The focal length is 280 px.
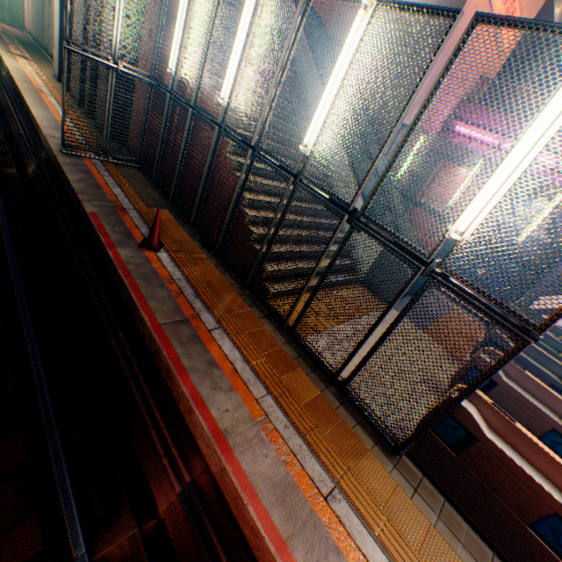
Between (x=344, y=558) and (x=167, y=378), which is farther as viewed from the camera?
(x=167, y=378)

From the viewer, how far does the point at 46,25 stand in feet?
60.0

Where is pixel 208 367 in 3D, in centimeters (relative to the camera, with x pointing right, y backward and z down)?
(-104, -404, 124)

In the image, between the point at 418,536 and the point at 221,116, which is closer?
the point at 418,536

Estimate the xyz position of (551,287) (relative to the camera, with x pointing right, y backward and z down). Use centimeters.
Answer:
(1156, -1199, 28)

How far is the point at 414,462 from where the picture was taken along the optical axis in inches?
162

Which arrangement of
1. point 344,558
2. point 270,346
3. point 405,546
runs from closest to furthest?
1. point 344,558
2. point 405,546
3. point 270,346

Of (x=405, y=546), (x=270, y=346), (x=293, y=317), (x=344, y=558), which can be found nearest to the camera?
(x=344, y=558)

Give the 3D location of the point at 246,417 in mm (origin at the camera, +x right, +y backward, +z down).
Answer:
(-451, -3652, 1775)

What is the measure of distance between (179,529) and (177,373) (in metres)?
1.79

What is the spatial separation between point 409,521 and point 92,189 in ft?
28.6

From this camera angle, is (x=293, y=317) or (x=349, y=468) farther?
(x=293, y=317)

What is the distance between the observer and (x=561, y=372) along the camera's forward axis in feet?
19.6

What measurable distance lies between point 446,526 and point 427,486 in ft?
1.45

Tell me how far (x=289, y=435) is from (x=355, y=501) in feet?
3.39

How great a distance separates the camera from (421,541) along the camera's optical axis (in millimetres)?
3273

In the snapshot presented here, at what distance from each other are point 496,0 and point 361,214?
13668 millimetres

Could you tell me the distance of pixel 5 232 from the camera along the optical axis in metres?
5.72

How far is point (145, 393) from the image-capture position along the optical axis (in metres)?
4.18

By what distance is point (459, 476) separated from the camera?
3.72 metres

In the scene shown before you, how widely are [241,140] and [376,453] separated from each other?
6.02 metres

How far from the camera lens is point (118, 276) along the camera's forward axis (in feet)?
16.3

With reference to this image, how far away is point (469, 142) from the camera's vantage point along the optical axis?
44.5ft
